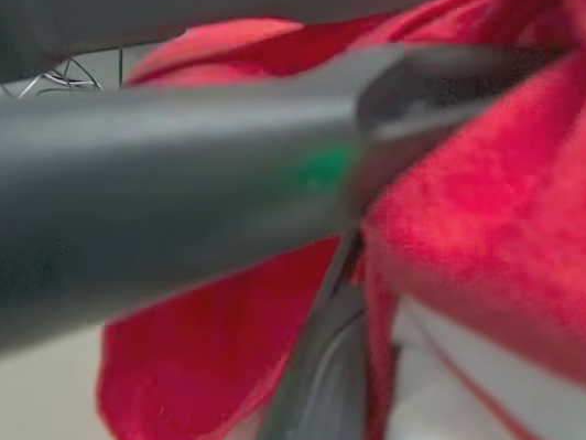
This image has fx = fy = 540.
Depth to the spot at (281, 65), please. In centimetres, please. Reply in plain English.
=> The range from the camera to the spot at (281, 65) is 8.6 centimeters.
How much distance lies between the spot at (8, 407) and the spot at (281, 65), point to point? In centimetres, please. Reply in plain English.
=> The 3D distance between the spot at (8, 407) and the spot at (281, 65) comes to 76.7 centimeters.
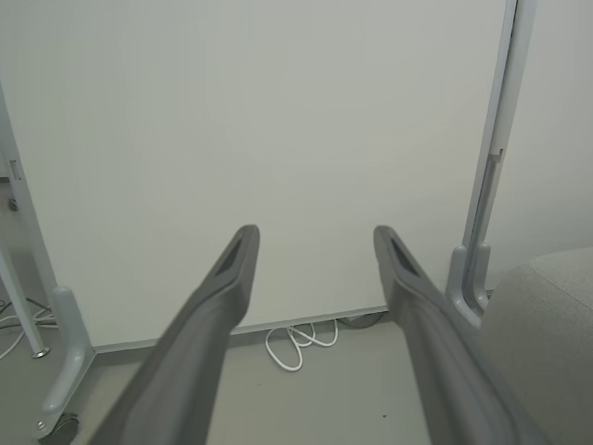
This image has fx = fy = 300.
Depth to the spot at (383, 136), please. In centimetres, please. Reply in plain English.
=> The range from the camera to the spot at (383, 136) is 64.1 centimeters.
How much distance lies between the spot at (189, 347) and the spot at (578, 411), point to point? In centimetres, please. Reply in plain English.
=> The 3D distance between the spot at (189, 347) and the spot at (578, 411) comes to 58.1 centimeters.
